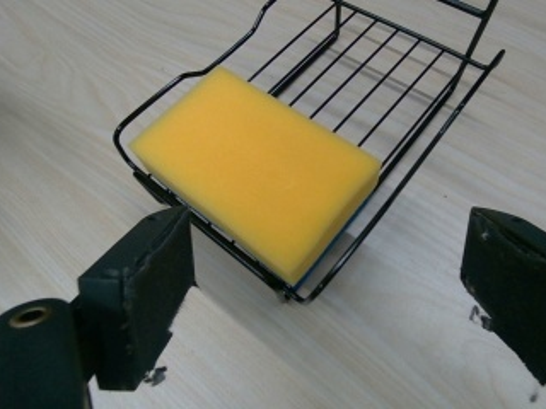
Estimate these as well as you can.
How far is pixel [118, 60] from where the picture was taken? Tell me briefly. 32.6 cm, roughly.
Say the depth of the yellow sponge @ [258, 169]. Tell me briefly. It's about 18.0 cm away.
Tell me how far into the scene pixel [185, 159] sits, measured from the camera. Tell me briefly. I'd estimate 18.8 cm.
